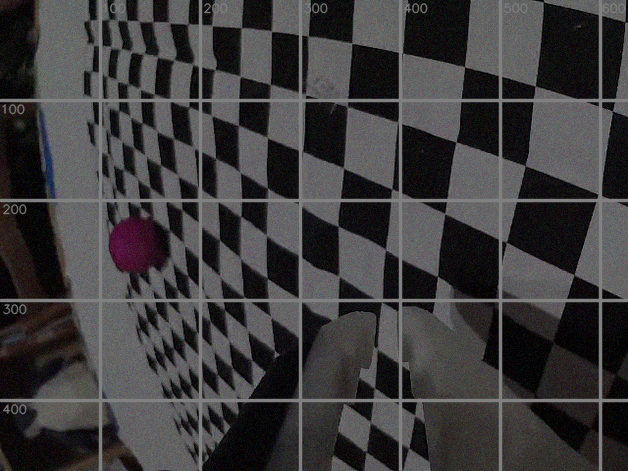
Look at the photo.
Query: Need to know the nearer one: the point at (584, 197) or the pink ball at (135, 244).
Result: the point at (584, 197)
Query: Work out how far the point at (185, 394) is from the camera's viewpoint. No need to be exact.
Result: 36 centimetres
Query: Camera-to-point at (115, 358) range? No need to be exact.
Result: 52 centimetres
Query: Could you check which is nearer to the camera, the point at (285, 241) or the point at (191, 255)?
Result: the point at (285, 241)
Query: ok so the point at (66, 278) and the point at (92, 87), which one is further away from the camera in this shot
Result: the point at (66, 278)
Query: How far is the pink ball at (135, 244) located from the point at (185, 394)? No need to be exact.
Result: 14 centimetres
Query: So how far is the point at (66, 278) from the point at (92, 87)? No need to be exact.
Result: 37 centimetres
